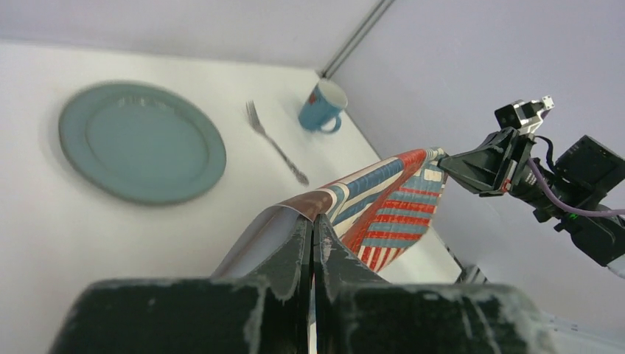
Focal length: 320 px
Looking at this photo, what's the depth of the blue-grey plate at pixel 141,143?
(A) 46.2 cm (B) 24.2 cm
A

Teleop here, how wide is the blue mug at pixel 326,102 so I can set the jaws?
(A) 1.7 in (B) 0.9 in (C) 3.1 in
C

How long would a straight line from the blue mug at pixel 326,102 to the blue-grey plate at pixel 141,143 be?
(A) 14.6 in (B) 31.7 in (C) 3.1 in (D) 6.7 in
A

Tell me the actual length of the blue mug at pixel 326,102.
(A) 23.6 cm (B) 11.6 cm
B

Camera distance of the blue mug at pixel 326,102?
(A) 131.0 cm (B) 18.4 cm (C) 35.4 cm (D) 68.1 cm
D

